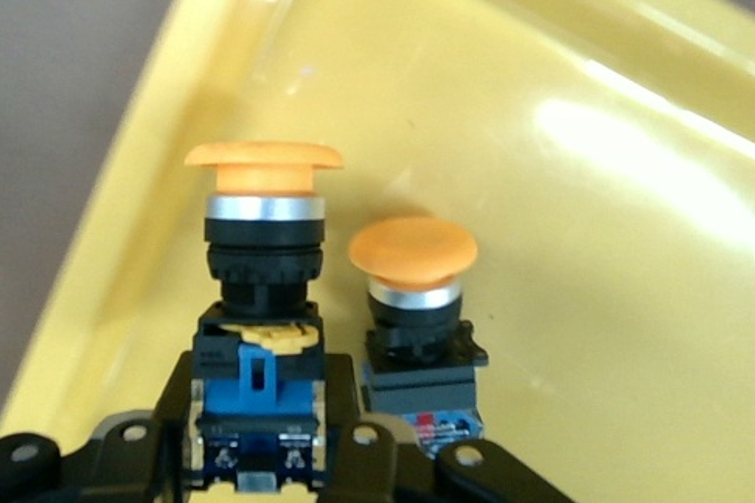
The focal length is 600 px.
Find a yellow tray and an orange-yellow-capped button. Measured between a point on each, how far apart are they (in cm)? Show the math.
Yellow tray: pixel (513, 78), depth ≈ 19.3 cm
Orange-yellow-capped button: pixel (414, 253), depth ≈ 17.6 cm
Offset across the image ≈ 6.4 cm
Depth offset = 19.3 − 17.6 = 1.7 cm
Total distance = √(offset across the image² + depth offset²) = √(6.4² + 1.7²) = 6.6 cm
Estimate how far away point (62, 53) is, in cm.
19.2
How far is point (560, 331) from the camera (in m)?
0.212
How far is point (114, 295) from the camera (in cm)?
18.8
